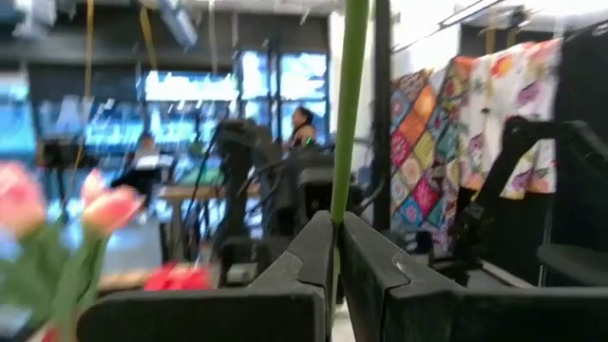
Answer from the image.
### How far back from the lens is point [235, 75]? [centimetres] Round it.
The camera is 435 cm from point [235, 75].

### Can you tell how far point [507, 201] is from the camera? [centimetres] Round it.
About 232 cm from the camera.

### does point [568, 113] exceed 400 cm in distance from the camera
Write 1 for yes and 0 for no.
0

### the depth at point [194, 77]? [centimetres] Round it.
The camera is 430 cm from point [194, 77].

